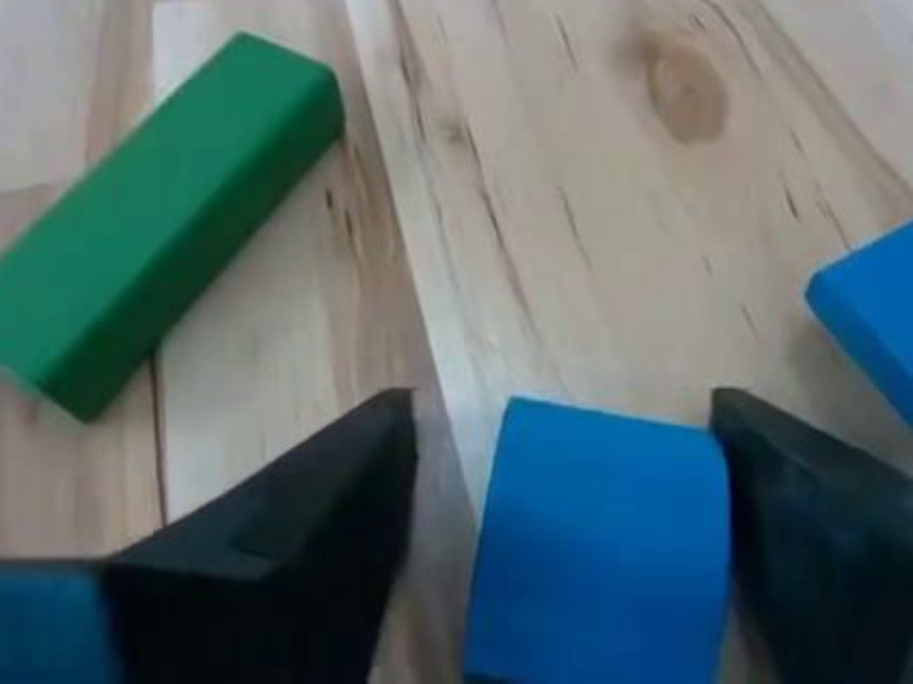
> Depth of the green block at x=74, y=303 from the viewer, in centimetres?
9.6 centimetres.
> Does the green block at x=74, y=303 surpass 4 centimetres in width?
No.
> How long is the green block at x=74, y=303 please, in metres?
0.065 metres.
